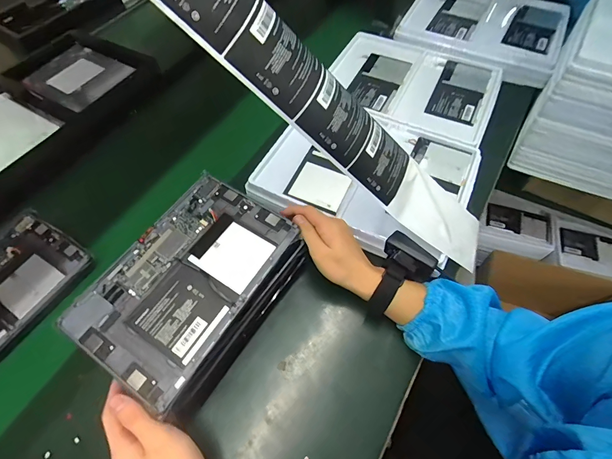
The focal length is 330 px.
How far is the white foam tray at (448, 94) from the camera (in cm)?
64.5
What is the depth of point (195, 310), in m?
0.398
